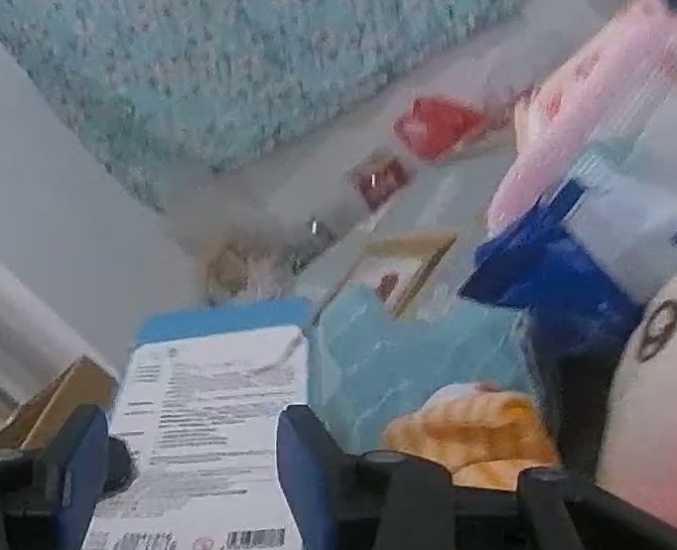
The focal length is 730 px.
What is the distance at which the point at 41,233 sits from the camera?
1.824 m

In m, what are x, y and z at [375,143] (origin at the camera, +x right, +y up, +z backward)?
(0.105, 0.351, -1.983)

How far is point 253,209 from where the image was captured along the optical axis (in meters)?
2.134

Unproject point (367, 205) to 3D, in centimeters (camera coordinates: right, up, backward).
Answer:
(8.4, 19.5, -208.9)

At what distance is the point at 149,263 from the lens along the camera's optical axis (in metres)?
2.085

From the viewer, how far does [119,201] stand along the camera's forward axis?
2.118m

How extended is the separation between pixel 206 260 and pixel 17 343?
2.119 feet

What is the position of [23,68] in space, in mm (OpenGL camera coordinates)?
(-930, 623, -2024)

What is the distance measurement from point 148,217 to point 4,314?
58.7cm

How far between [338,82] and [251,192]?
41.9 cm

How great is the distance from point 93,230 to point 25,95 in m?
0.475

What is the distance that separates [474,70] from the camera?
182.8cm

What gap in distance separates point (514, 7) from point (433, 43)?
0.231 m

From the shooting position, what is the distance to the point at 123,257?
6.626 ft

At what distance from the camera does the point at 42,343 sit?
69.78 inches

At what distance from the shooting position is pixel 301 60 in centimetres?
187.8

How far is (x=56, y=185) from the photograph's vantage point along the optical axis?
194.9cm
